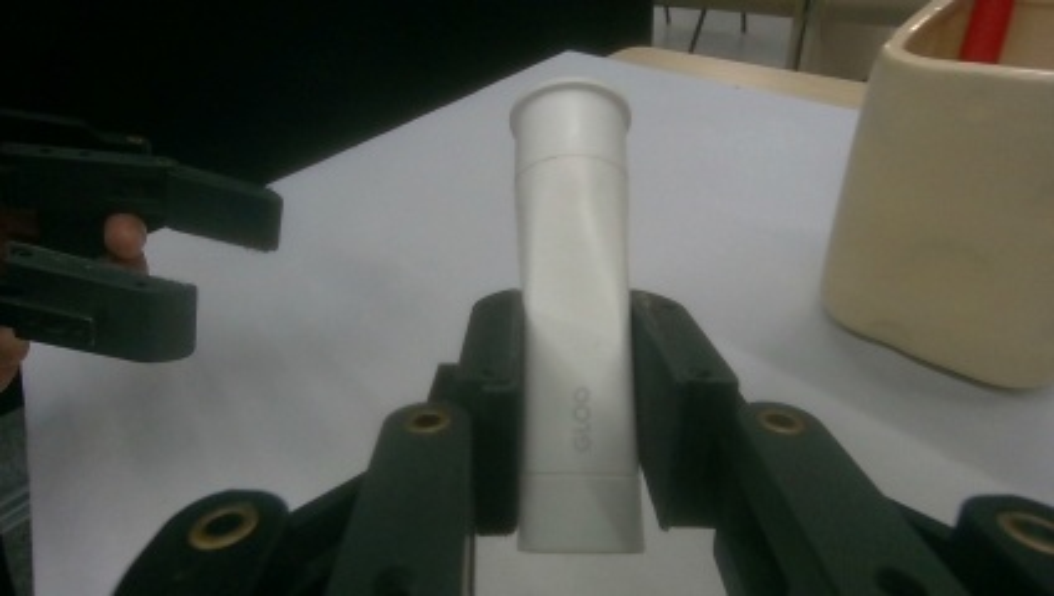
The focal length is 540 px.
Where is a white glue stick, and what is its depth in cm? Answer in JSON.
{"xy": [580, 478], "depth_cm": 7.6}
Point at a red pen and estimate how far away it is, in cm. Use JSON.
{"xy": [990, 45], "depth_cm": 18.1}
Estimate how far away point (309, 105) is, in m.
0.907
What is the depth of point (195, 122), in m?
0.787
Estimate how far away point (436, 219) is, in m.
0.343
